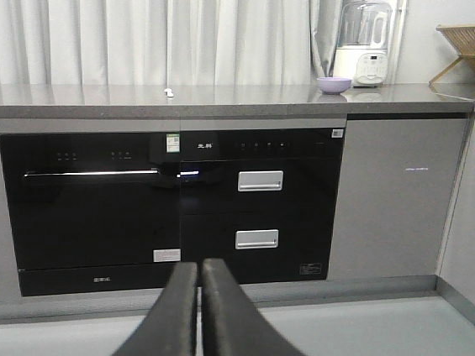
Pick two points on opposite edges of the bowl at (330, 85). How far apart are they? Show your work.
Real size ≈ 12.0 cm
Endpoints: (318, 85), (350, 85)
Size in the image = 350 - 318 = 32 px
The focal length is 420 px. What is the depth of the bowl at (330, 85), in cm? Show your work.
Distance = focal length × real size / size in the image = 420 × 12.0 / 32 = 157.5 cm
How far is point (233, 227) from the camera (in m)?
1.55
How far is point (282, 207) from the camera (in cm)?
155.1
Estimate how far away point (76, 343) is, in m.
1.49
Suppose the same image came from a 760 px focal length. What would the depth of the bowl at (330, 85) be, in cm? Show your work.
Distance = focal length × real size / size in the image = 760 × 12.0 / 32 = 285.0 cm
